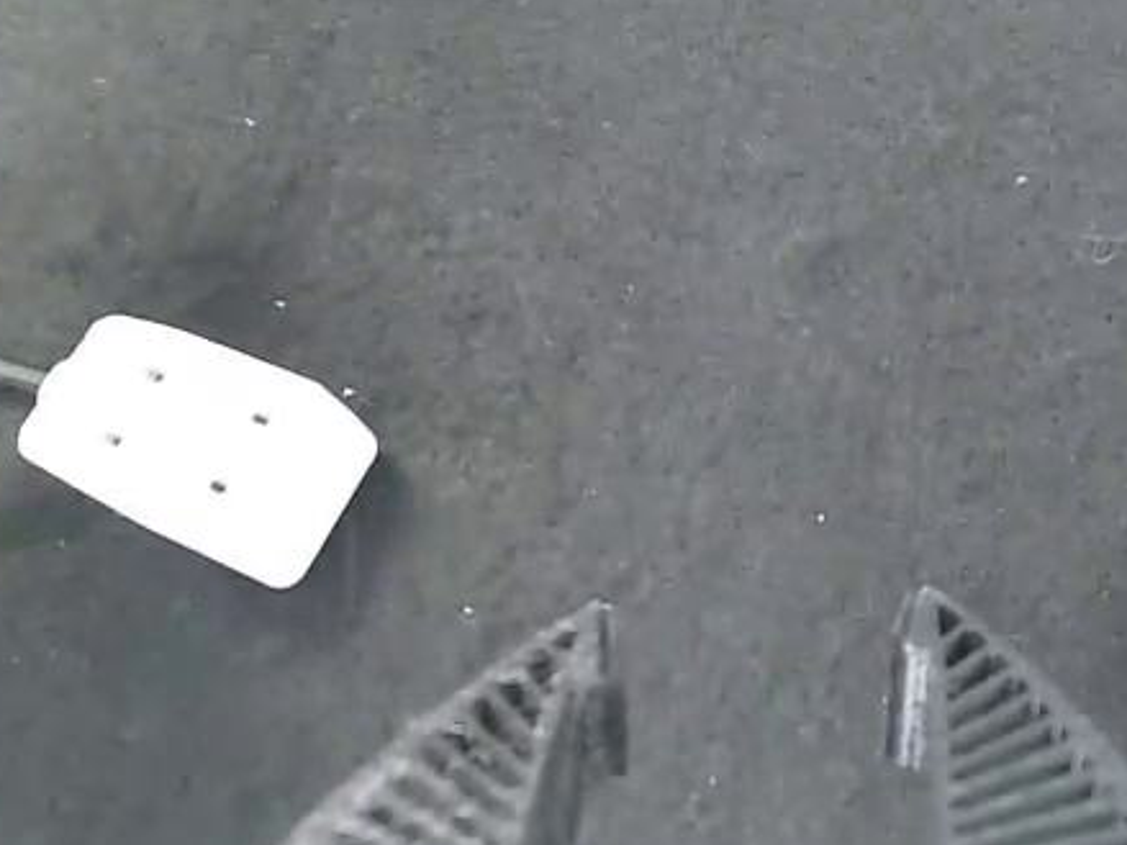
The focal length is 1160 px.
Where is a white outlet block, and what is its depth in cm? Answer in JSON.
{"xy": [214, 445], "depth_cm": 17.8}
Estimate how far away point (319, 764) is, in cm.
18.0
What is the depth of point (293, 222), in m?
0.21
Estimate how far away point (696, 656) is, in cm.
17.9
